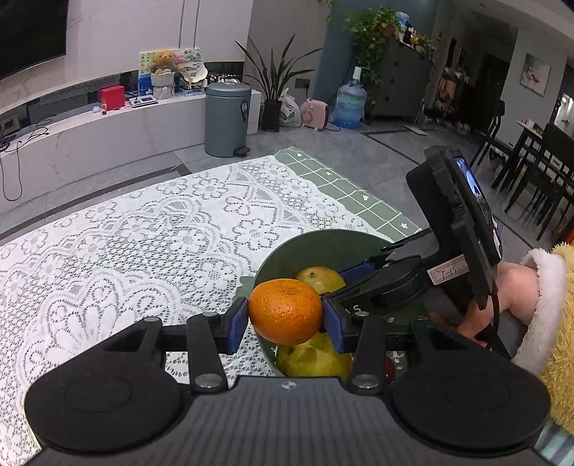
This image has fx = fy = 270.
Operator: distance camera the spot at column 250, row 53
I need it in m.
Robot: 1.546m
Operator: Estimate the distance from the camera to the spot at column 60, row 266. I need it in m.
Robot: 0.275m
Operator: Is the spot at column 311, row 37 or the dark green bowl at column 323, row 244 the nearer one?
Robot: The dark green bowl at column 323, row 244
